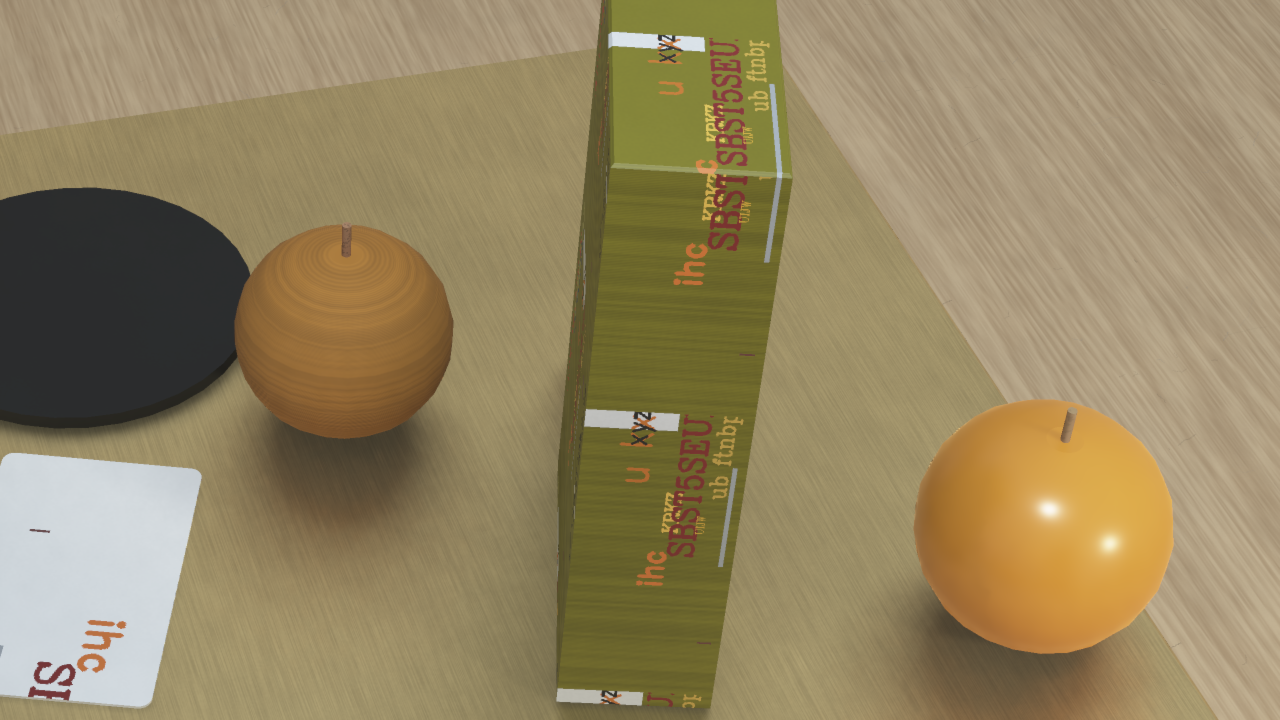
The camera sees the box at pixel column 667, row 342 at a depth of 64 centimeters.
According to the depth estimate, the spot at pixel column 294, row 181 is 87 centimeters from the camera.
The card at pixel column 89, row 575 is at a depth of 74 centimeters.
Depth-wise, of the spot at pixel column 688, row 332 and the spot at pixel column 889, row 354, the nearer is the spot at pixel column 688, row 332.
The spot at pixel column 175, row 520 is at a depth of 76 centimeters.
